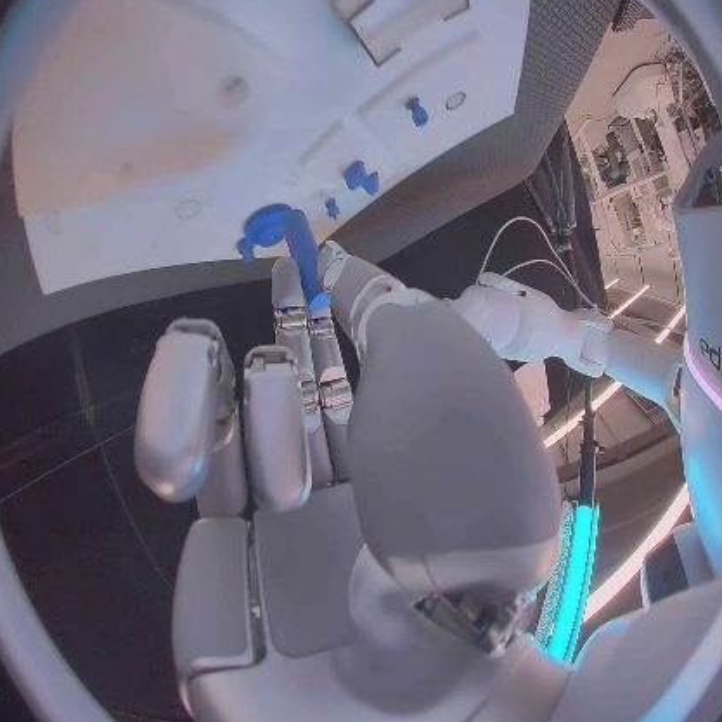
Check which of pixel column 352, row 120 and pixel column 380, row 151 is farther from the camera.
pixel column 380, row 151

distance from camera to pixel column 255, row 146? I need it in millimetres. Roughly is fine.
141

Can you see the blue gear? Yes or no?
Yes.

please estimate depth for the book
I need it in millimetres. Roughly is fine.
Book not visible.

